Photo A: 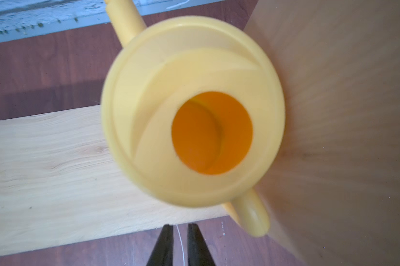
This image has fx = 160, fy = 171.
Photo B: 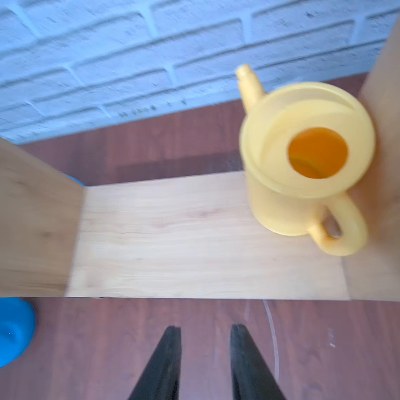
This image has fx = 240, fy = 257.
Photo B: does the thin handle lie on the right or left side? Right
